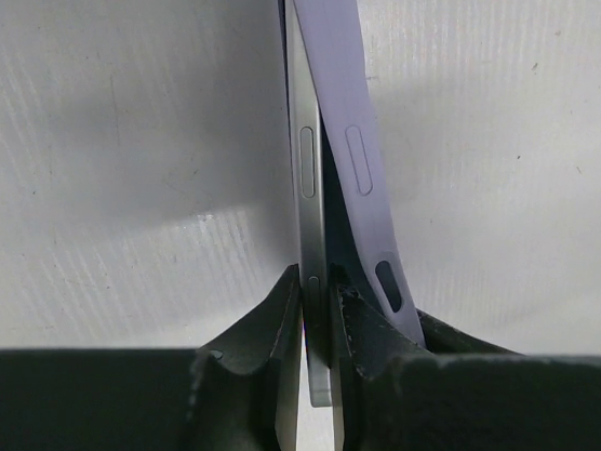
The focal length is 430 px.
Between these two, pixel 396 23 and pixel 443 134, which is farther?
pixel 443 134

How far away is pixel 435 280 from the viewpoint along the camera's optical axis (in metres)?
0.216

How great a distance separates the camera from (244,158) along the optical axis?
168 millimetres

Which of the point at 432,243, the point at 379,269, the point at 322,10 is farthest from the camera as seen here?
the point at 432,243

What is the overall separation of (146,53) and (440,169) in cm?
12.7

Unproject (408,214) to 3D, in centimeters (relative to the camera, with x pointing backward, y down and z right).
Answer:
(-19.5, -0.5, 5.0)

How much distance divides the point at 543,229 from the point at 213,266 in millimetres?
169

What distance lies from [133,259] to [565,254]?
0.223 meters

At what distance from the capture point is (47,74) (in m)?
0.143

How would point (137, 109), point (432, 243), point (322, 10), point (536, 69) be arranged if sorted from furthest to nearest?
point (432, 243)
point (536, 69)
point (137, 109)
point (322, 10)

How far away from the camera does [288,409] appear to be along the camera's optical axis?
3.52 inches

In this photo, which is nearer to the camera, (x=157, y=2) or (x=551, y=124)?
(x=157, y=2)

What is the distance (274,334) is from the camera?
3.47 inches

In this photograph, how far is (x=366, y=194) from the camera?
118 millimetres

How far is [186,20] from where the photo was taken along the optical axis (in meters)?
0.143

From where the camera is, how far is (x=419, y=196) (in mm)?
192

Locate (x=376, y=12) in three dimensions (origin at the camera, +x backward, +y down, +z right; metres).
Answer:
(-0.154, -0.078, 0.028)

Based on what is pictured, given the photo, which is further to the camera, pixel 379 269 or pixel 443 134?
pixel 443 134

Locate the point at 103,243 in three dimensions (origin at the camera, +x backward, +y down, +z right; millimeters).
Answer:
(-172, 7, -79)

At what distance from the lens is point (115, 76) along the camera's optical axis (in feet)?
0.481

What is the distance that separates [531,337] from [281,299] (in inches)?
8.27

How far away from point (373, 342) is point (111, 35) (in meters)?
0.129

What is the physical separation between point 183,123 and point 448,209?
0.407 ft
